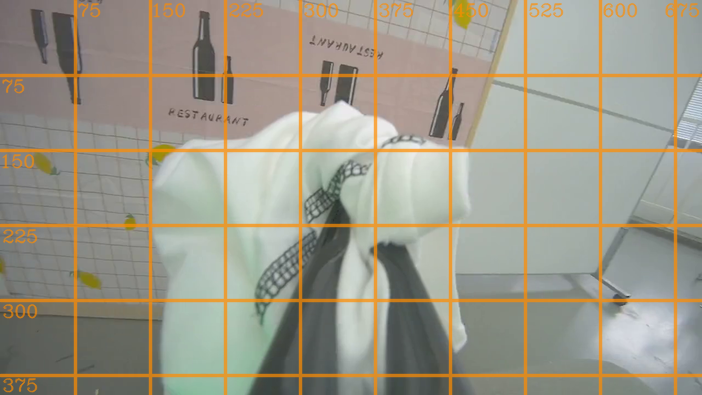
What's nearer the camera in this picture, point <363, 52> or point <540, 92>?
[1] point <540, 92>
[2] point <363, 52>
[2]
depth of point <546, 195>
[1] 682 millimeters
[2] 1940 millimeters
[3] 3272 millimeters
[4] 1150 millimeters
[4]
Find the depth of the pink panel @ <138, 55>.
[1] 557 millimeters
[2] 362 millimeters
[1]
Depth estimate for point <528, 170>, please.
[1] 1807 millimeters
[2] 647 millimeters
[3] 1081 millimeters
[3]
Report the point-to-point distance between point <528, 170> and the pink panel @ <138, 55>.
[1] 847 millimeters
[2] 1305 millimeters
[2]
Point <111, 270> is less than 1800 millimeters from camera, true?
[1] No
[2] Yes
[2]
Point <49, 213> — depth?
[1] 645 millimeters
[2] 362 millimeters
[1]
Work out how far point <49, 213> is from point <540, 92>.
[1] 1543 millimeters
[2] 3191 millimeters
[1]
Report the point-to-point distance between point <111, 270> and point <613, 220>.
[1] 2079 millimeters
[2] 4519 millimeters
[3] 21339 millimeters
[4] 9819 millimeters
[1]
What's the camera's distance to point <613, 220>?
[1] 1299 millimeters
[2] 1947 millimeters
[1]
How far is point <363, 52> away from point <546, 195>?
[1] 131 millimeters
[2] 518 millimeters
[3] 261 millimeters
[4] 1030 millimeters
[4]
